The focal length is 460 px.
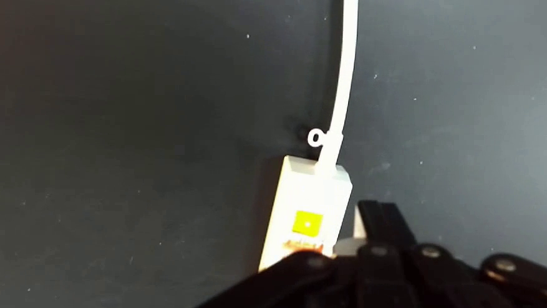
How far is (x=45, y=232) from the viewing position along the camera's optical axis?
379 mm

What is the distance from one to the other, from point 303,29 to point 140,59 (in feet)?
0.389

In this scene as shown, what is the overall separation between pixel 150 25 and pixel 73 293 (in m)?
0.237

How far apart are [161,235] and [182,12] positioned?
177 millimetres

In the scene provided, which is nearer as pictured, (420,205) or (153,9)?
(153,9)

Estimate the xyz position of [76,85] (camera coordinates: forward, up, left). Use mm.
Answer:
(342, 49, 142)

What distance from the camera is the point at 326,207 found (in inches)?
13.32

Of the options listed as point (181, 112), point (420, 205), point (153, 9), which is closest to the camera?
point (153, 9)

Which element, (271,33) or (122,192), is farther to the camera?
(122,192)

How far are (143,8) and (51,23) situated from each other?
0.209 feet

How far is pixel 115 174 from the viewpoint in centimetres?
36.5

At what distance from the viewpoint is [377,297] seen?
0.096 metres

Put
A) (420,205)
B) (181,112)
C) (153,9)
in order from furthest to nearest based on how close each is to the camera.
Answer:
(420,205), (181,112), (153,9)

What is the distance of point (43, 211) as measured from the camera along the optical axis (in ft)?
1.225

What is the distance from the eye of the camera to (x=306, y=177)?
333 millimetres

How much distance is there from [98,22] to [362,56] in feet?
0.613

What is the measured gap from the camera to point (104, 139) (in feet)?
1.165

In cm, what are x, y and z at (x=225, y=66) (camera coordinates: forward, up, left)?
(34.0, 6.3, 3.5)

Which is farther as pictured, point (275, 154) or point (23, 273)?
point (23, 273)

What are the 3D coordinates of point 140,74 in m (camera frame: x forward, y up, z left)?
(0.341, 0.057, 0.096)

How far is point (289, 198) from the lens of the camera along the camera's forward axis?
0.339 meters

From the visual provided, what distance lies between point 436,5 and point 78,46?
0.255 m

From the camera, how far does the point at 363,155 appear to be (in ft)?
1.199
